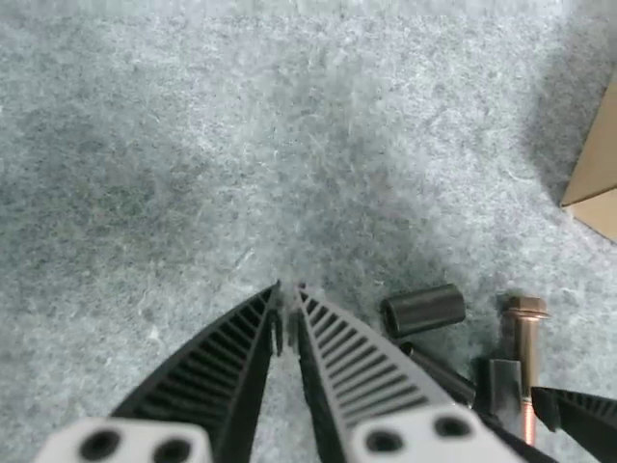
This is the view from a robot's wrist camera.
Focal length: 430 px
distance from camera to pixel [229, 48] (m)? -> 0.218
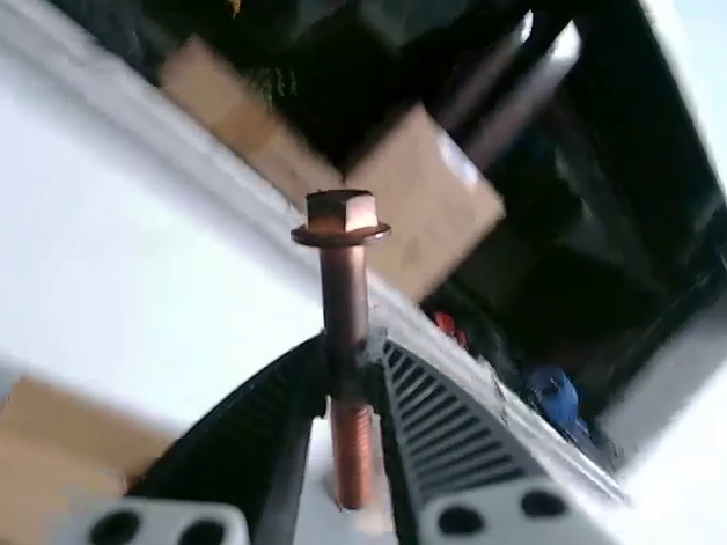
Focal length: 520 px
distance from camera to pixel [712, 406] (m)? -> 1.198
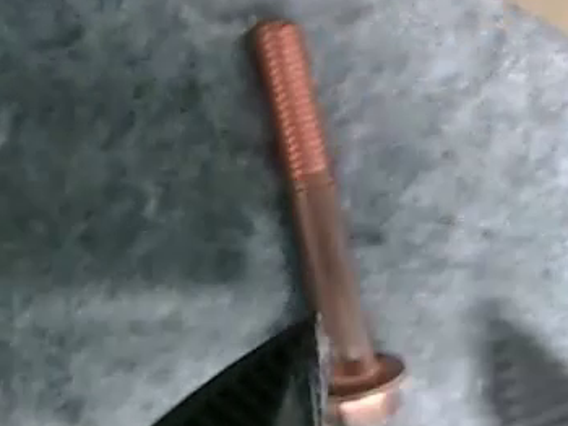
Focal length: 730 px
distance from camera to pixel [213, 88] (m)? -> 0.131
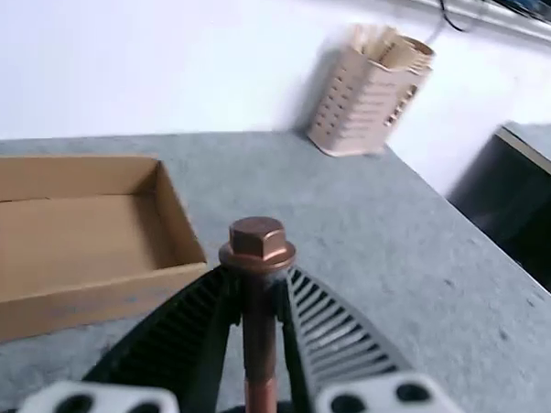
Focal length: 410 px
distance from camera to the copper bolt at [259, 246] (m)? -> 0.117
